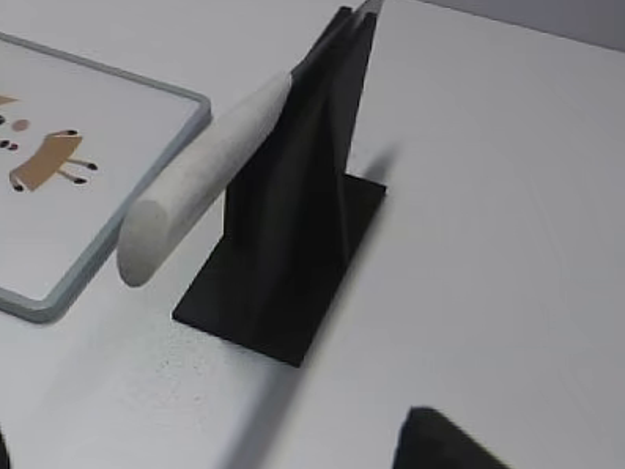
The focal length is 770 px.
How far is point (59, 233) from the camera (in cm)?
47.1
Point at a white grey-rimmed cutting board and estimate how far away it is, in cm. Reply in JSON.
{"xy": [7, 210], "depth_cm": 48.3}
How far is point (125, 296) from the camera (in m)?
0.449
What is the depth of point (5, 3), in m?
0.627
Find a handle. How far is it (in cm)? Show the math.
Location: (184, 189)
Edges: (178, 154), (221, 190)
Size in the image = √((221 - 178)² + (190 - 154)²) = 56 px
Actual size ≈ 2.2 cm
Depth = focal length × actual size / size in the image = 770 × 2.2 / 56 = 30.3 cm
